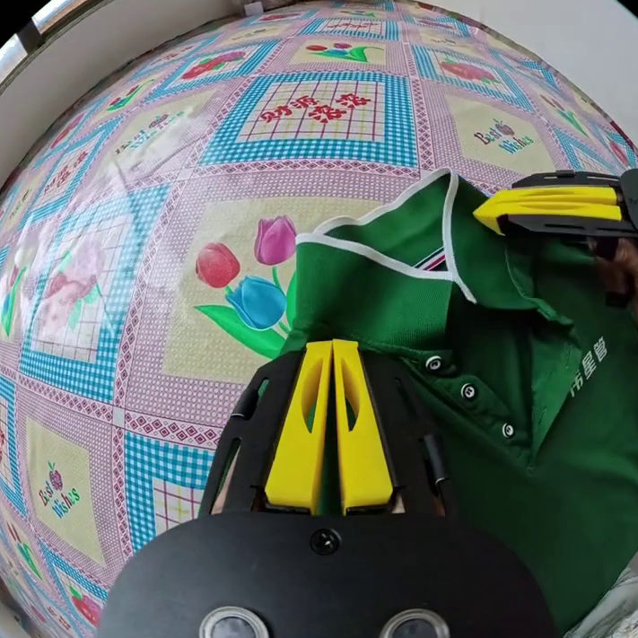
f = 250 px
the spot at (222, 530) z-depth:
4.3 cm
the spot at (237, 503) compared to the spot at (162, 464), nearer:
The spot at (237, 503)
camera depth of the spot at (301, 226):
22.4 cm
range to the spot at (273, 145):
25.8 cm
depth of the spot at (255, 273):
21.5 cm
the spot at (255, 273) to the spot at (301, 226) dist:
5.9 cm
